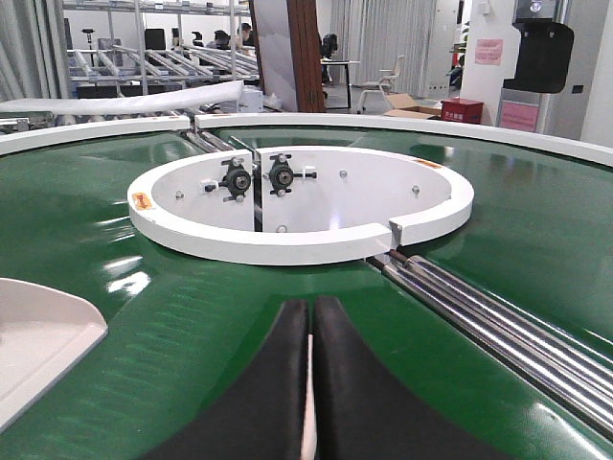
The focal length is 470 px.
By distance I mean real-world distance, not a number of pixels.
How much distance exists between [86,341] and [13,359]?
0.214 ft

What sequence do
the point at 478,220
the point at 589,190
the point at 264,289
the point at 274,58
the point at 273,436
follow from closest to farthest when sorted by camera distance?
the point at 273,436, the point at 264,289, the point at 478,220, the point at 589,190, the point at 274,58

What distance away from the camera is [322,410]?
0.10 meters

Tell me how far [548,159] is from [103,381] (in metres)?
1.22

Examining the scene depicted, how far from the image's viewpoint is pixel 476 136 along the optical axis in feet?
4.96

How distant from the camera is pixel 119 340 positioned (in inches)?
19.58

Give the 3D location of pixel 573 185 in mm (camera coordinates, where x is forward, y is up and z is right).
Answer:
(1055, 64, 583)

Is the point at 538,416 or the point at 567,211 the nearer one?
the point at 538,416

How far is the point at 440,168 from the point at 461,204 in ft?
0.77

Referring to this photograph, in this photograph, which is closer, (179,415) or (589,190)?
(179,415)

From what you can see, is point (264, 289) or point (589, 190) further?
point (589, 190)

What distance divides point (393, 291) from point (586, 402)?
0.769ft

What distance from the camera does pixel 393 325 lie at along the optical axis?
0.53 metres

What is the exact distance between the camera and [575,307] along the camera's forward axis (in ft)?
1.90

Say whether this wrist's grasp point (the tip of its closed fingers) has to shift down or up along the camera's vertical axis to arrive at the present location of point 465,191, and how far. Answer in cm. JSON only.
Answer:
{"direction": "up", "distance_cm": 7.2}

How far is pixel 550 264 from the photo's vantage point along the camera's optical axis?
0.68 m

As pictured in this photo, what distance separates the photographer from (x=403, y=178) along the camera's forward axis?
1088 millimetres

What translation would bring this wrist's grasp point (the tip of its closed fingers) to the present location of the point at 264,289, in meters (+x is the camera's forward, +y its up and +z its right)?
(0.477, -0.065, -0.054)

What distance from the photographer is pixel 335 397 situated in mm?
78

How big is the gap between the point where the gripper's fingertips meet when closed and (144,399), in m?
0.36

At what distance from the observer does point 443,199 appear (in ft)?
2.98

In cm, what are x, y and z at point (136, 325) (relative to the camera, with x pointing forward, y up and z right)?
(52.3, -12.2, -18.8)

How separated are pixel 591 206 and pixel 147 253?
81.8cm

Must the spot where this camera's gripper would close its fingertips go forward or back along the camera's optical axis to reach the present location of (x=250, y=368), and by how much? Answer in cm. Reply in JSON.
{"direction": "back", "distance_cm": 3.7}

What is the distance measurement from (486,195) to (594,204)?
0.647 ft

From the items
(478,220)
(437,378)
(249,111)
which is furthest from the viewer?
(249,111)

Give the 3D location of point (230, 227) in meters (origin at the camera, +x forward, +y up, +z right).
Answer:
(1.122, -0.031, -0.183)
